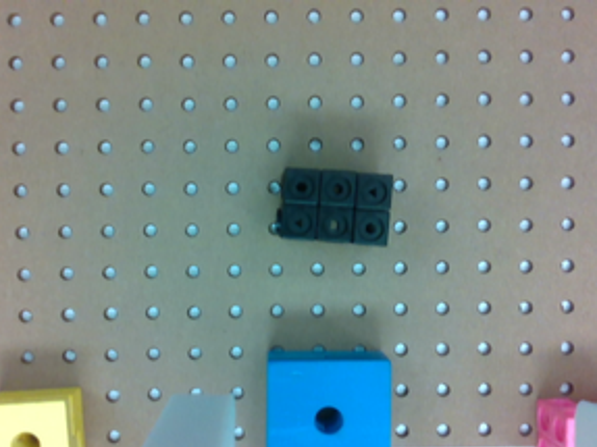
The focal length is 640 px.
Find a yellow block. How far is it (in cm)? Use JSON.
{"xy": [32, 431], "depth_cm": 36.2}
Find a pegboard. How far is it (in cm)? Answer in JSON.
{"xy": [115, 140], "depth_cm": 38.3}
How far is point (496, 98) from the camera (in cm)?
38.4
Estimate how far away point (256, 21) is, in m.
0.380
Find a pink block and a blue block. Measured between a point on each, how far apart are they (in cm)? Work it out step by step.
Pink block: at (556, 412), depth ~ 37.0 cm
Blue block: at (327, 398), depth ~ 36.1 cm
Gap across the image ~ 13.2 cm
Depth gap = 37.0 - 36.1 = 0.9 cm
Total distance = sqrt(gap across the image**2 + depth gap**2) = sqrt(13.2**2 + 0.9**2) = 13.2 cm
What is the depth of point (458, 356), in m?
0.391
